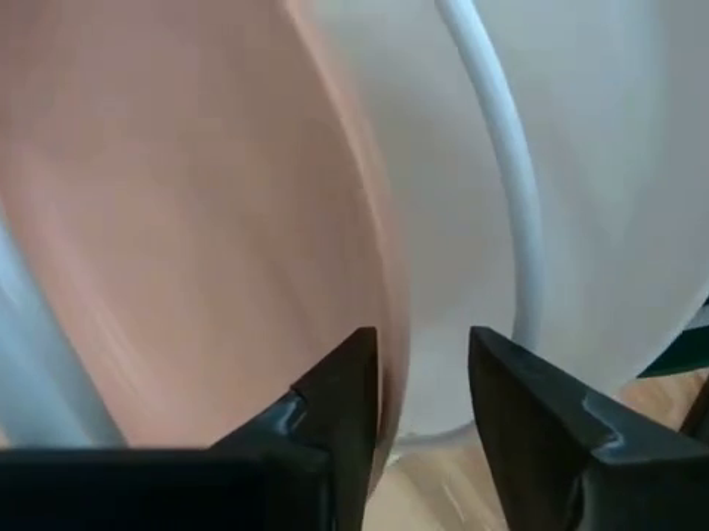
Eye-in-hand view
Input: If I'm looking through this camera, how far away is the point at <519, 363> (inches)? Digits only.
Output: 3.2
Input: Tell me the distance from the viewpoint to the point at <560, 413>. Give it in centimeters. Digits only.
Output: 6.3
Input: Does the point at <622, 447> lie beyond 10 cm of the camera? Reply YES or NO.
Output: NO
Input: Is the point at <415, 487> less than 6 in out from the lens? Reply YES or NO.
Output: NO
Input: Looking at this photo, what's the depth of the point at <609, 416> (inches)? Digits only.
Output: 2.4
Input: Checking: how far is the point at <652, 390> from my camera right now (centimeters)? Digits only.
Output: 35.6
